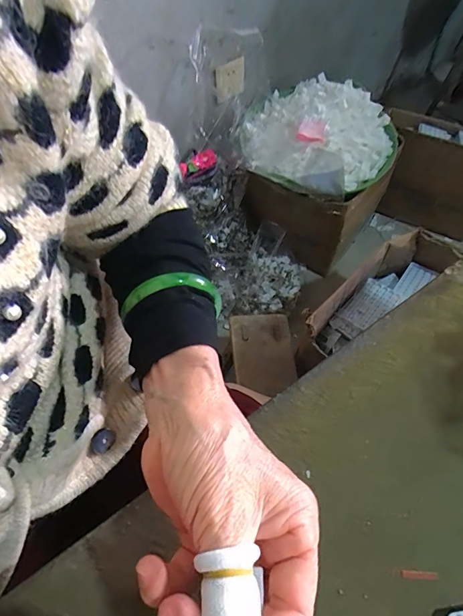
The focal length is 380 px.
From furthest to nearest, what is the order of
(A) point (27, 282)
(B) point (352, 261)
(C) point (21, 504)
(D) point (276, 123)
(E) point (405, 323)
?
1. (B) point (352, 261)
2. (D) point (276, 123)
3. (E) point (405, 323)
4. (C) point (21, 504)
5. (A) point (27, 282)

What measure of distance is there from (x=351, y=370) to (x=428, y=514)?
0.11 meters

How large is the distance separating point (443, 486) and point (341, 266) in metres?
0.98

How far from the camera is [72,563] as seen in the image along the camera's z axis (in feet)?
0.77

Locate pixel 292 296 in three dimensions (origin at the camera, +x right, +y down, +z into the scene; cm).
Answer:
(17.2, -3.1, 105.7)

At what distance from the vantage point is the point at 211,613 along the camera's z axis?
14.4 cm

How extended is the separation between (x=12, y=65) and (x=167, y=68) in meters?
0.79

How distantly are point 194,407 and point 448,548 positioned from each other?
0.20 metres

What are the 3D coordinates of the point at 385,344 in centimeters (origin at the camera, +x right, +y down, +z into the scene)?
(12.4, 2.9, 30.3)

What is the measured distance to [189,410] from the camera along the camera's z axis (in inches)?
7.48

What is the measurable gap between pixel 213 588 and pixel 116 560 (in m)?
0.12

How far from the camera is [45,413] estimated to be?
28.5 cm

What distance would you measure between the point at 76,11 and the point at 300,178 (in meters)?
0.76

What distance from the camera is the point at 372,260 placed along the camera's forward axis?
833mm

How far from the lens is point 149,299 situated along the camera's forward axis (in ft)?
0.84

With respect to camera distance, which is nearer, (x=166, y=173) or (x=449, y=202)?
(x=166, y=173)

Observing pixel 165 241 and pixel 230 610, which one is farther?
pixel 165 241

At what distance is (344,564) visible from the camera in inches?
9.32

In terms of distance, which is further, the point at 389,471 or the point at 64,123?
the point at 389,471

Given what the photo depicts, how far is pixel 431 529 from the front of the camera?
24.6 cm

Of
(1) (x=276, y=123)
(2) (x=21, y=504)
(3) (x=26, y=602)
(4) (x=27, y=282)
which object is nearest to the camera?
(4) (x=27, y=282)

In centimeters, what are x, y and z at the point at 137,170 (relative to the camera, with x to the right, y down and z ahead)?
(-6.4, -9.5, 25.7)

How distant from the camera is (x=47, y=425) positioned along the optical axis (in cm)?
28.2
